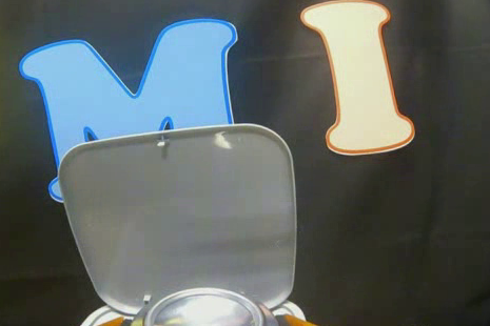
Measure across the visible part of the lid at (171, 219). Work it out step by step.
True size ≈ 19.4 cm
Edges: (70, 225), (294, 213)
Size in pixels = √((294 − 70)² + (225 − 213)²) = 224 px
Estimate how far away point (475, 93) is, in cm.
48.0
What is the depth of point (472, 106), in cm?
48.7
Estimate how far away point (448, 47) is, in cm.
47.9
